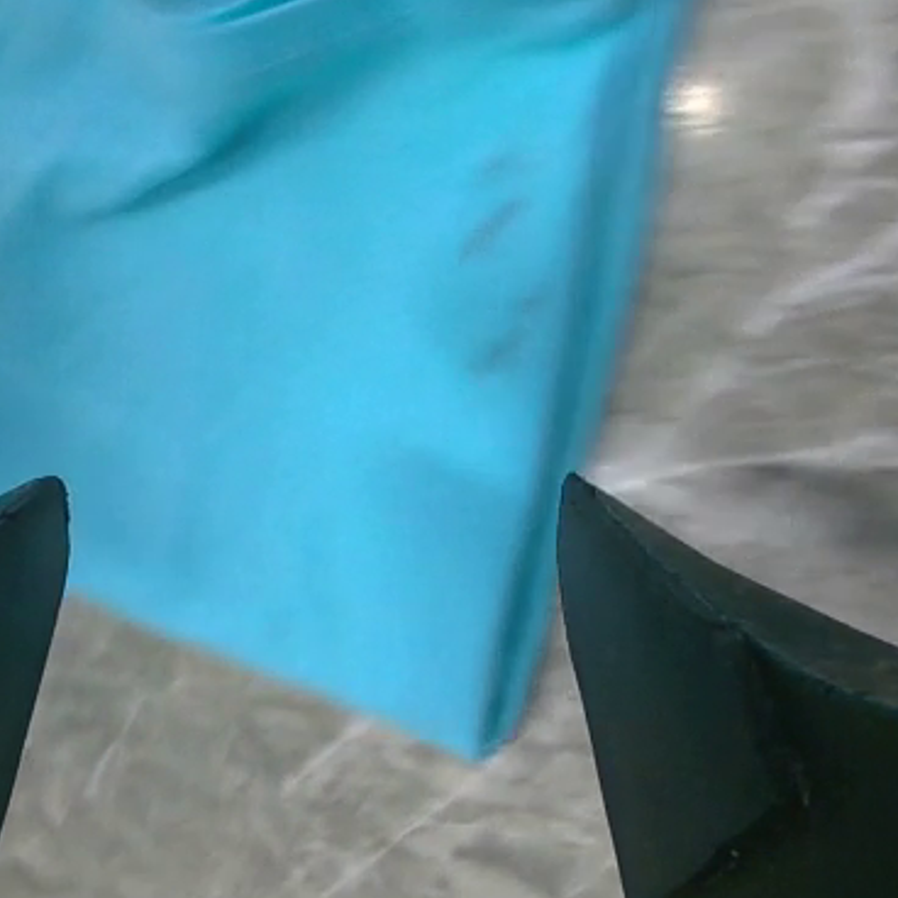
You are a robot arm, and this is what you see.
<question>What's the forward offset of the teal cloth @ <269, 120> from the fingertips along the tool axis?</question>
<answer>Estimated 10.8cm.</answer>
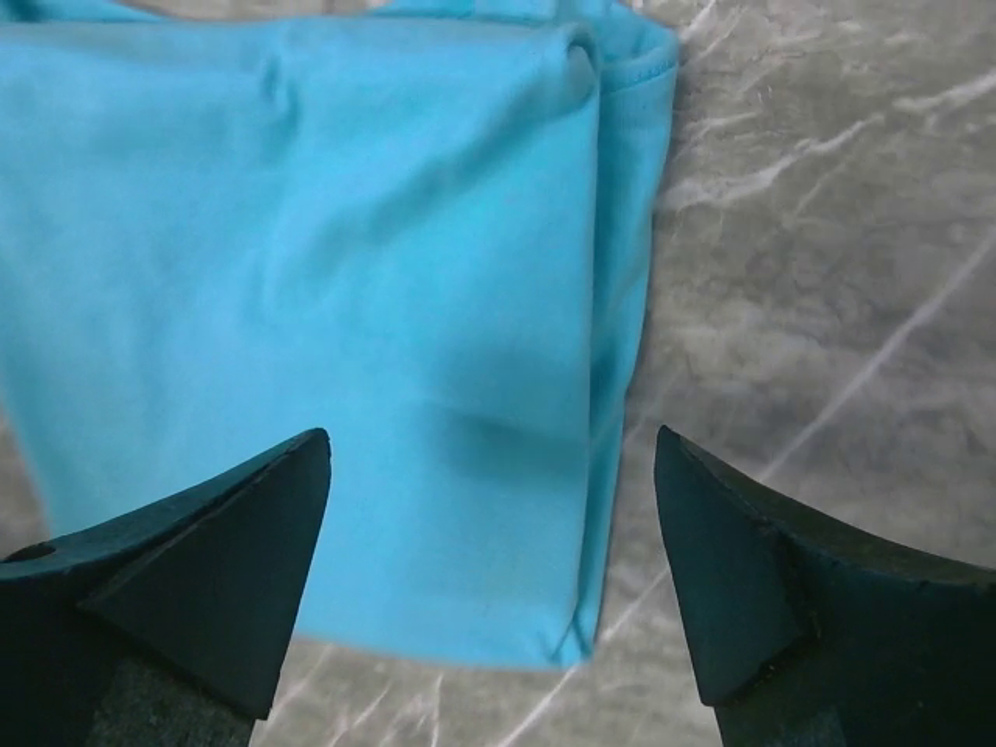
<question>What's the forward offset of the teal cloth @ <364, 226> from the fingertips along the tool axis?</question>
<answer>Estimated 6.9cm.</answer>
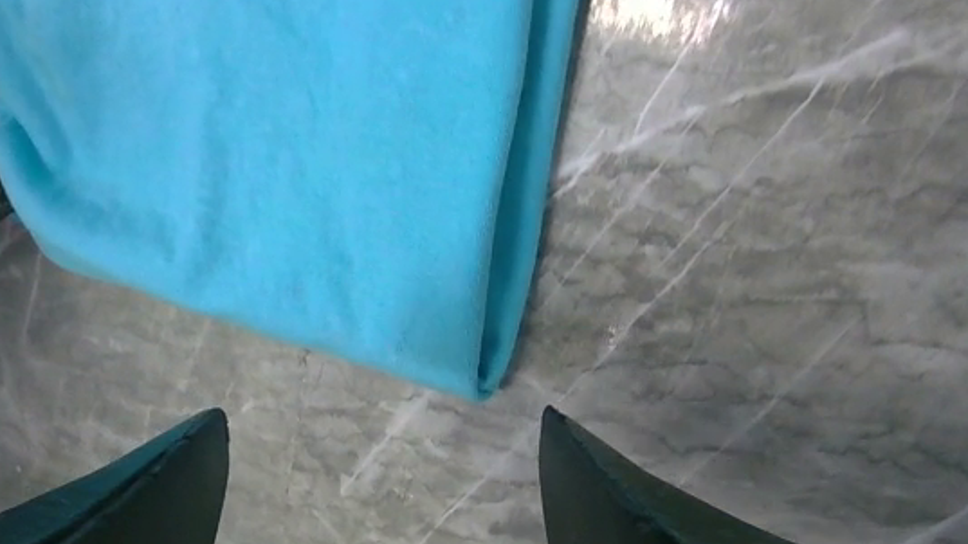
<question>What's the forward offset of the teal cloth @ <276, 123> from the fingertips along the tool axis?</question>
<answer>Estimated 8.3cm.</answer>
